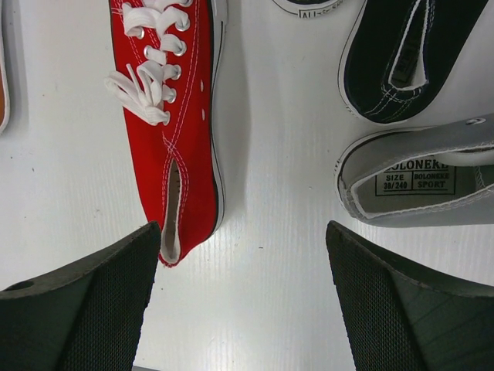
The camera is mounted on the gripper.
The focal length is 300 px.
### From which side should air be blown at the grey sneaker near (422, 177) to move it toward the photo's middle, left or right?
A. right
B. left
A. right

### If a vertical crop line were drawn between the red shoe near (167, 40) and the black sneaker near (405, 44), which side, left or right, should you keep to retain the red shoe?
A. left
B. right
A. left

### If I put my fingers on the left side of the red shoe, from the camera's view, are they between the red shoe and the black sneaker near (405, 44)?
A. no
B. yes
A. no

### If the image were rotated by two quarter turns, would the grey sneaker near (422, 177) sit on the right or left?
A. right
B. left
B. left

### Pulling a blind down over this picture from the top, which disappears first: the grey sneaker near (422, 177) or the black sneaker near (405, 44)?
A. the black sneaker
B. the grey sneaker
A. the black sneaker

